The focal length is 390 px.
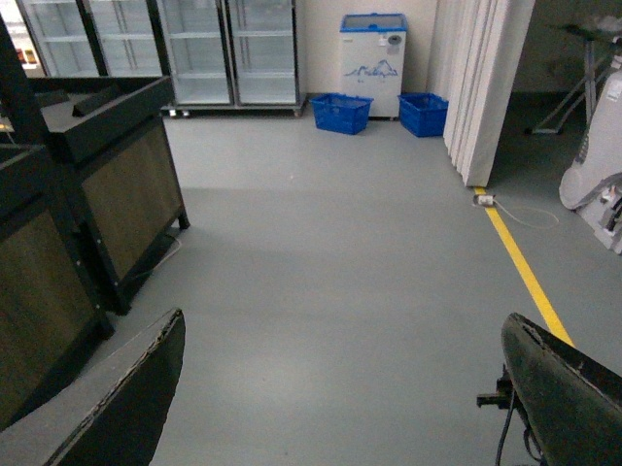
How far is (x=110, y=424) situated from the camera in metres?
0.069

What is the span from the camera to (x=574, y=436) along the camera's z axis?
77mm

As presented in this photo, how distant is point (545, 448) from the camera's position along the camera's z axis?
85 mm

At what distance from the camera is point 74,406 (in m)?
0.066

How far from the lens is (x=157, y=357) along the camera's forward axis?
8.3cm

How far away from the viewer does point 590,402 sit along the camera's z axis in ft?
0.238

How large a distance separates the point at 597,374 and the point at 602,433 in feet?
0.035

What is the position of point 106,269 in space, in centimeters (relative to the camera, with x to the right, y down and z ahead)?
(-66.3, 10.4, 124.2)

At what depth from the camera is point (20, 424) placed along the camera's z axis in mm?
63

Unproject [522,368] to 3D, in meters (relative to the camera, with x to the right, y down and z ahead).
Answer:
(0.050, 0.031, 0.091)

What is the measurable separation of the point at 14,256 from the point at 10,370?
10.69 inches

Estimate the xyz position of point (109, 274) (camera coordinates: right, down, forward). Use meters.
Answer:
(-0.661, 0.121, 1.256)

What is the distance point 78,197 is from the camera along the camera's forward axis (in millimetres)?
1130

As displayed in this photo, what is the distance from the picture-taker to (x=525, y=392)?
0.090 meters

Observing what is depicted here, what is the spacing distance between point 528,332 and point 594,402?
0.80 inches
